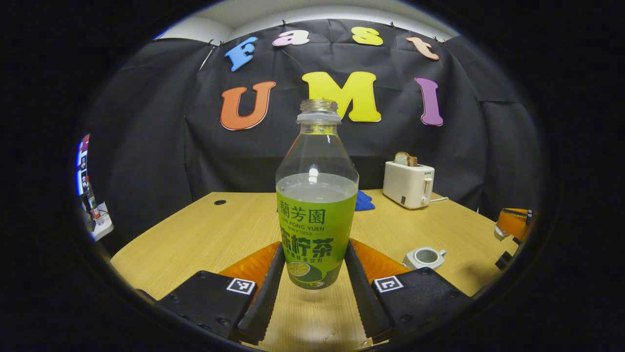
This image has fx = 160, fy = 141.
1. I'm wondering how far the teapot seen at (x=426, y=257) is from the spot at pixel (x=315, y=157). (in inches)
Taking depth into account, the spot at pixel (x=315, y=157) and the teapot seen at (x=426, y=257) are 9.7 in apart.
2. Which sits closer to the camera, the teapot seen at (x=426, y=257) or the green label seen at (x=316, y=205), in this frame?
In the depth comparison of the teapot seen at (x=426, y=257) and the green label seen at (x=316, y=205), the closer one is the green label.
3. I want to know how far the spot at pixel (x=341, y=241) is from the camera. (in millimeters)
The camera is separated from the spot at pixel (x=341, y=241) by 107 mm.
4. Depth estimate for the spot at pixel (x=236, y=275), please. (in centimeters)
The spot at pixel (x=236, y=275) has a depth from the camera of 7.7 cm.
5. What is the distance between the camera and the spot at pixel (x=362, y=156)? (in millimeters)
Measured from the camera, the spot at pixel (x=362, y=156) is 633 mm away.
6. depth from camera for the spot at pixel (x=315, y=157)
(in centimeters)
The range from the camera to the spot at pixel (x=315, y=157) is 9.5 cm.
